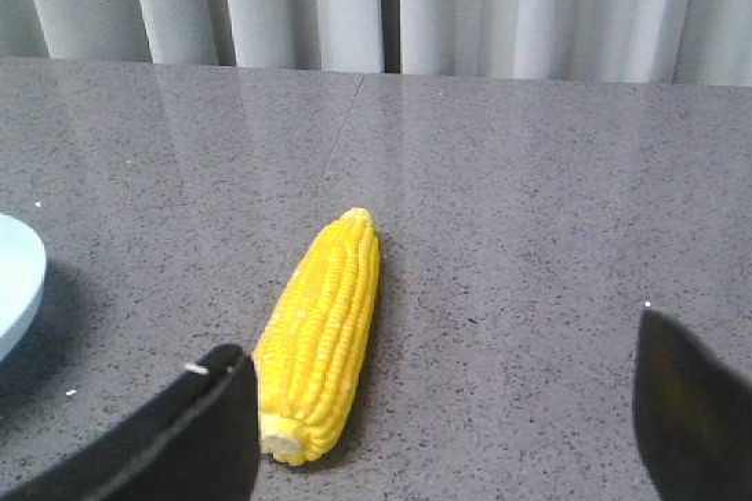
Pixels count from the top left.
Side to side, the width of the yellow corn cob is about 0.048 meters.
